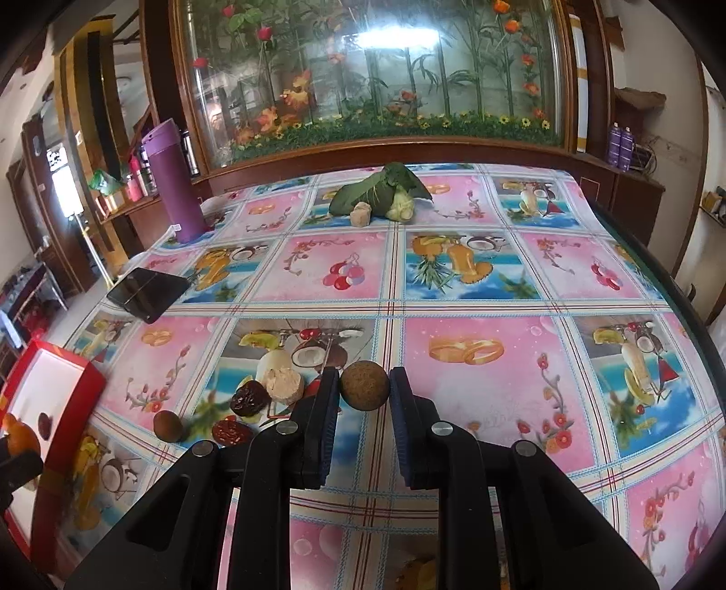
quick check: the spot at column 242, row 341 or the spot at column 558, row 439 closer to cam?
the spot at column 558, row 439

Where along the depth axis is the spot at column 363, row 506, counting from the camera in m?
0.115 m

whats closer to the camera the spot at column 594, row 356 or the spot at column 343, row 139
the spot at column 594, row 356

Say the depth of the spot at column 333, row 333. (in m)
0.211 m

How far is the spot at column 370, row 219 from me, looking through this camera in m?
0.363 m

